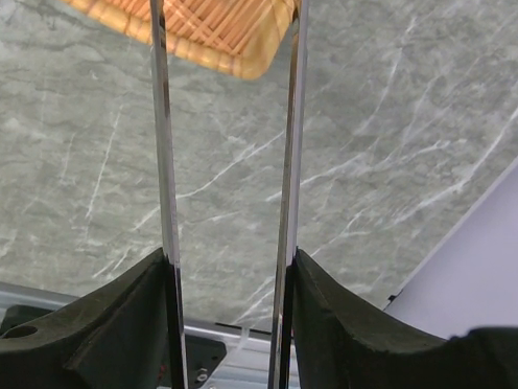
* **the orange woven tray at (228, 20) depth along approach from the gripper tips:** 13cm.
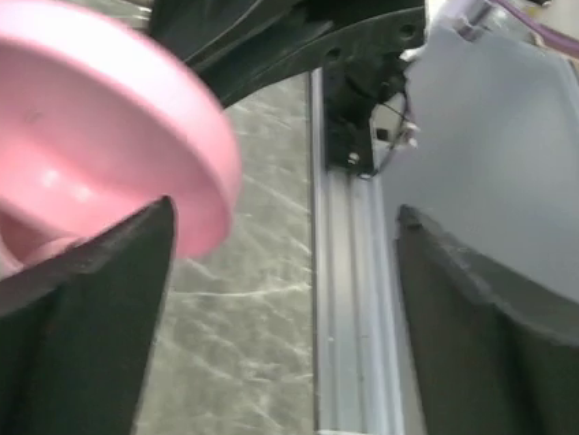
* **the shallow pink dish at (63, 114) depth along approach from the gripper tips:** 4cm.
